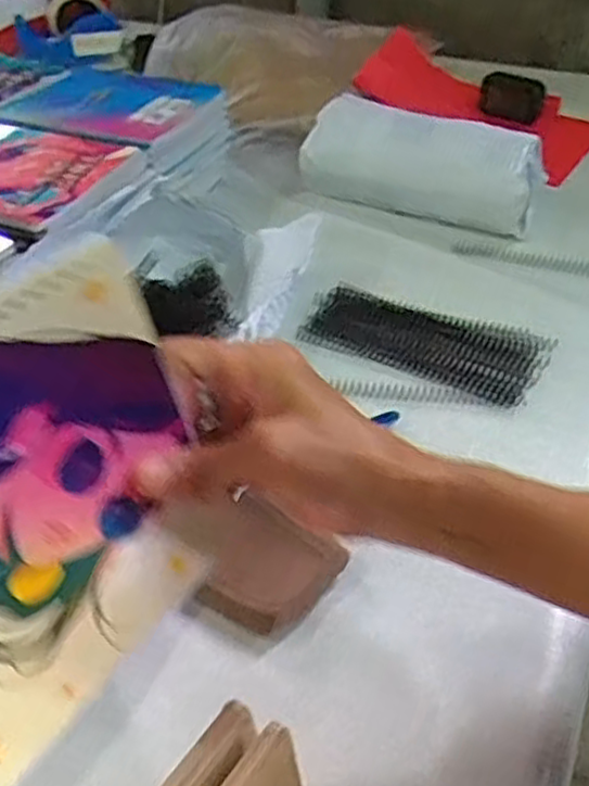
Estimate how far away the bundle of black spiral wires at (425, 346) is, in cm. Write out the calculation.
Endpoints: (299, 326), (533, 386)
Real span ≈ 21.1 cm
Span in the image = sqrt((533 - 299)^2 + (386 - 326)^2) = 242 px
Focal length ≈ 750 px
Distance = focal length * real span / span in the image = 750 * 21.1 / 242 = 65.4 cm
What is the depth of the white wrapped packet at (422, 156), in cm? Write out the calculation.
Endpoints: (308, 132), (544, 184)
Real span ≈ 25.9 cm
Span in the image = sqrt((544 - 308)^2 + (184 - 132)^2) = 242 px
Distance = focal length * real span / span in the image = 750 * 25.9 / 242 = 80.3 cm
